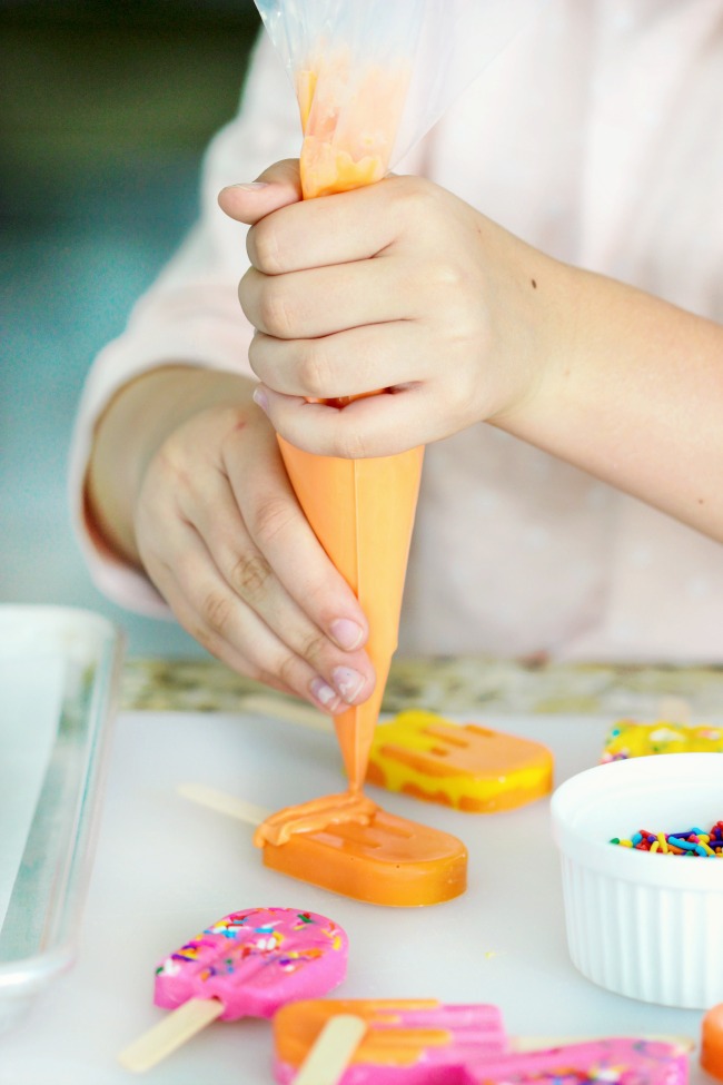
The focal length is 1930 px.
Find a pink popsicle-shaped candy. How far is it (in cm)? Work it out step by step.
Location: (240, 975)
Edge pixels: (118, 1057), (338, 926)
Apparent span = sqrt((338 - 118)^2 + (1057 - 926)^2) = 256 px
Physical span: about 8.3 cm
Depth = focal length * physical span / apparent span = 1930 * 8.3 / 256 = 62.6 cm
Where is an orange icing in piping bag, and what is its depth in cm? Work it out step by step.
Location: (357, 485)
Edge pixels: (346, 57), (363, 780)
Apparent span = sqrt((363 - 346)^2 + (780 - 57)^2) = 723 px
Physical span: about 26.9 cm
Depth = focal length * physical span / apparent span = 1930 * 26.9 / 723 = 71.8 cm
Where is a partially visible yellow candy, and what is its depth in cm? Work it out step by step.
Location: (458, 763)
Edge pixels: (372, 748), (552, 779)
Apparent span = sqrt((552 - 372)^2 + (779 - 748)^2) = 183 px
Physical span: about 7.6 cm
Depth = focal length * physical span / apparent span = 1930 * 7.6 / 183 = 80.2 cm
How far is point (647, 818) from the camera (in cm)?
68.6
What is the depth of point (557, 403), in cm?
80.6
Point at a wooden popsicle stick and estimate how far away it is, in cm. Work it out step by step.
Location: (169, 1034)
Edge pixels: (122, 1066), (218, 1000)
Apparent span = sqrt((218 - 122)^2 + (1066 - 1000)^2) = 116 px
Physical span: about 3.6 cm
Depth = focal length * physical span / apparent span = 1930 * 3.6 / 116 = 59.9 cm
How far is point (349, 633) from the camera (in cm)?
73.4
